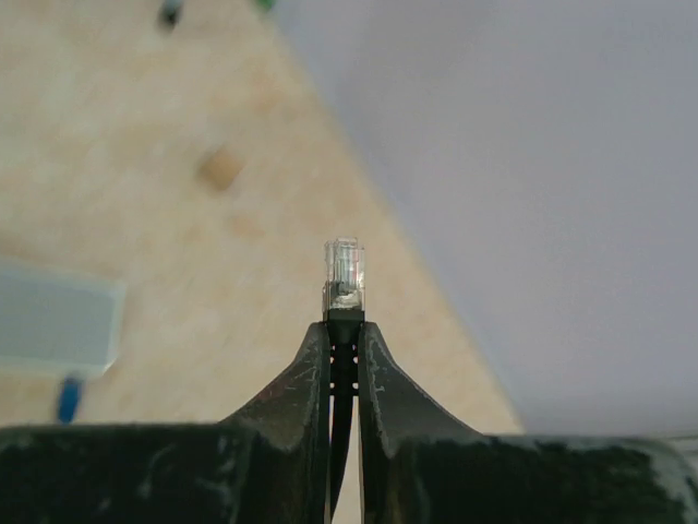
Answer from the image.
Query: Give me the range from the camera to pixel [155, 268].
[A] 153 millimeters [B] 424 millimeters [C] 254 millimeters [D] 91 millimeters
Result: [B]
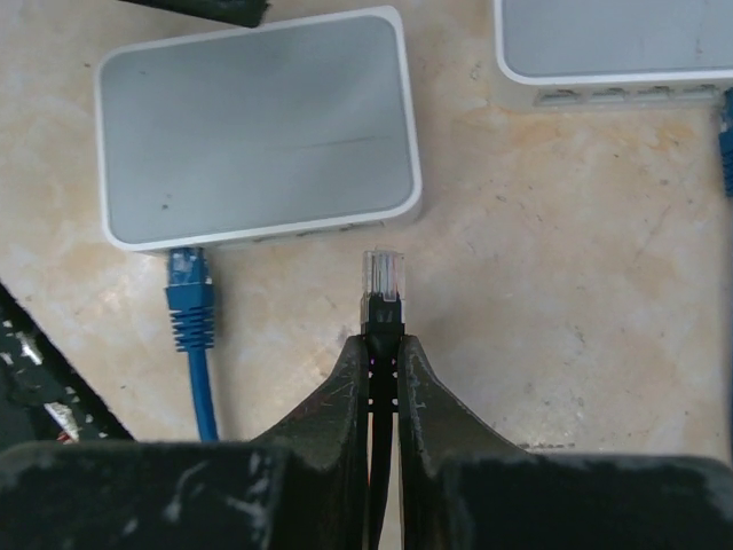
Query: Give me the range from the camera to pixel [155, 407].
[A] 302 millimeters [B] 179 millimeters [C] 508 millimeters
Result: [B]
